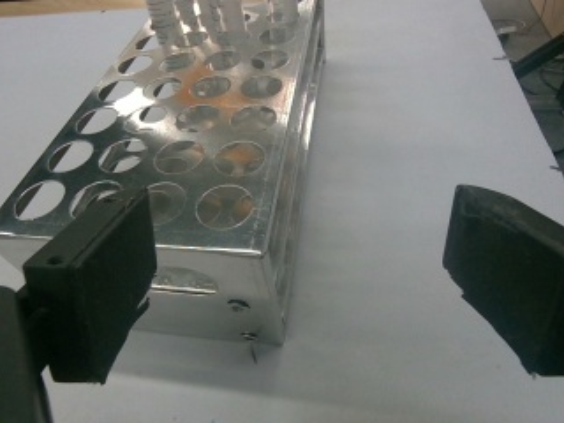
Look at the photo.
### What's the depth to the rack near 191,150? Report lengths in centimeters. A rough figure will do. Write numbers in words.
fifteen centimetres

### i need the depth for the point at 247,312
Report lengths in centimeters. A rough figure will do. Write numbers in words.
fifteen centimetres

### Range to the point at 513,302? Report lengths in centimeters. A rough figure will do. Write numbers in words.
eight centimetres

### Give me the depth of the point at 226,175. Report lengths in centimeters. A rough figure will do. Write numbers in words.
fourteen centimetres

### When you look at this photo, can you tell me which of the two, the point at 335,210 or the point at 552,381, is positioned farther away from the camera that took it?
the point at 335,210

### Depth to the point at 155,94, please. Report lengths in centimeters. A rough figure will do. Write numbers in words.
eighteen centimetres

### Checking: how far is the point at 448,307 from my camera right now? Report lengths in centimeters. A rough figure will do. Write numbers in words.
seventeen centimetres

